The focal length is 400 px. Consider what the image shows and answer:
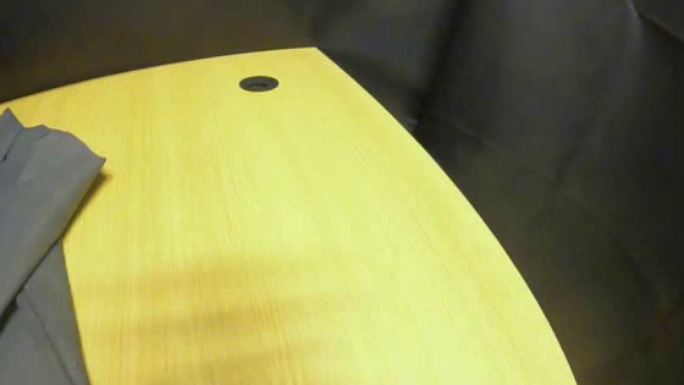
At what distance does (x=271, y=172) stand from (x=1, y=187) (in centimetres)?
30.3

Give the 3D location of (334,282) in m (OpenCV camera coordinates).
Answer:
(-0.004, 0.075, 0.288)

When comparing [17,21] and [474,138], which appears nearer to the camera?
[17,21]

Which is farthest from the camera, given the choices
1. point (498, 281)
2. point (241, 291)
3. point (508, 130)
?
point (508, 130)

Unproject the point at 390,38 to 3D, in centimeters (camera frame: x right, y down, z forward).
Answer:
(11.4, -32.0, 69.0)

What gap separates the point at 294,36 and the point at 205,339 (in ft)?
2.01

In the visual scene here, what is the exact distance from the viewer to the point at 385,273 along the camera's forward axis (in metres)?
0.30

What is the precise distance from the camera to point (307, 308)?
26.6 cm

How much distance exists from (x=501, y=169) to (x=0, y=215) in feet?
2.31

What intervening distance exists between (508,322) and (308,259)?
0.17 metres

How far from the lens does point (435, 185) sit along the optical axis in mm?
400

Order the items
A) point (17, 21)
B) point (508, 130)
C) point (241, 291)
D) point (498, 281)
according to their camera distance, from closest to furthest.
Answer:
point (241, 291) → point (498, 281) → point (17, 21) → point (508, 130)

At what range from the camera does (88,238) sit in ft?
0.94

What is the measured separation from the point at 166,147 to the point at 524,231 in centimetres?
57.7

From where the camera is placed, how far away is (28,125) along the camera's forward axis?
43.8cm

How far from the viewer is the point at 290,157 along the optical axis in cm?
41.2

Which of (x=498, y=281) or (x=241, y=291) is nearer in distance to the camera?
(x=241, y=291)

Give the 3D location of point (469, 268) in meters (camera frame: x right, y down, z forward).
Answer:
(0.112, 0.066, 0.317)

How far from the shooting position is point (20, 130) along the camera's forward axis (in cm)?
39.8

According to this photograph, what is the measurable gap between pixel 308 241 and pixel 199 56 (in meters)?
0.48

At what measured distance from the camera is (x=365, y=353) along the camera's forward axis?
24.4 centimetres

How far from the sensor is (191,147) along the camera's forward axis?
16.29 inches
